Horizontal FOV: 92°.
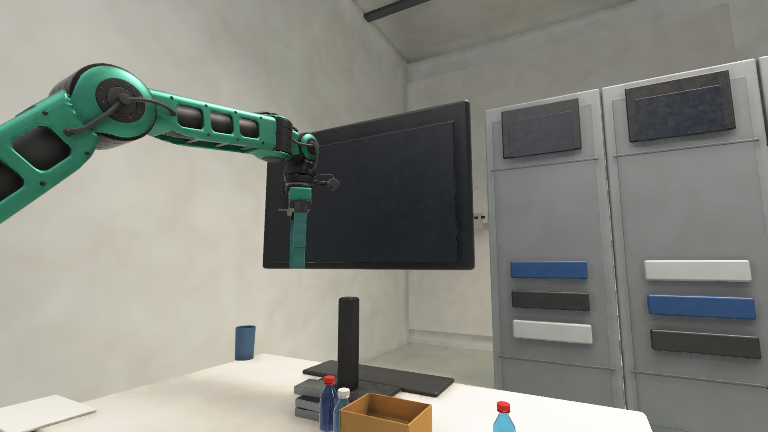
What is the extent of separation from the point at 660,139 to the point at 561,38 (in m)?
3.04

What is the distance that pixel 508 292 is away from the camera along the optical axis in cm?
284.2

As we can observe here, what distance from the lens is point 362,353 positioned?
4.26 meters

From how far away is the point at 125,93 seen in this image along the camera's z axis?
0.52 metres

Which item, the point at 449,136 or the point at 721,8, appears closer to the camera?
the point at 449,136

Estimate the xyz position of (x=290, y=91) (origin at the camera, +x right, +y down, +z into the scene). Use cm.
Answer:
(-87.1, -116.0, 345.3)

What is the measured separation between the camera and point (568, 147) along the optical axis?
8.987 ft

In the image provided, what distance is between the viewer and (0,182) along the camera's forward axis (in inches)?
16.67

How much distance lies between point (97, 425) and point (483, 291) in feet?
14.93

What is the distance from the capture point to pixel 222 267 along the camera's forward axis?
8.822 feet

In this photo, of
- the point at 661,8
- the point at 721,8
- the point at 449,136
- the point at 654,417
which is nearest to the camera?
the point at 449,136

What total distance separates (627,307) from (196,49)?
11.331 ft

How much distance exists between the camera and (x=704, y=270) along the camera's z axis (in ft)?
7.51

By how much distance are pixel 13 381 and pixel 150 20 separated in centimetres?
210.0

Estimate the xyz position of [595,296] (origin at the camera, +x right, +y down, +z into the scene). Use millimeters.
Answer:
(1465, 558, 2568)

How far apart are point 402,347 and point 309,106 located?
3334 millimetres

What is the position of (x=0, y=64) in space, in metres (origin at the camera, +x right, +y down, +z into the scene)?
(-1.770, -0.699, 1.710)

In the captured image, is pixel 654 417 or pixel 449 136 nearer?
pixel 449 136

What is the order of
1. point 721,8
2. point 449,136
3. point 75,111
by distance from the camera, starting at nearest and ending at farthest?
point 75,111 < point 449,136 < point 721,8

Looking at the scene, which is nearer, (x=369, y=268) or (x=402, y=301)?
(x=369, y=268)

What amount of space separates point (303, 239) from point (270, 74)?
2.89 meters

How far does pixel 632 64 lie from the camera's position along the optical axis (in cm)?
440.2

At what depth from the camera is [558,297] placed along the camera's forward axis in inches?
104.41
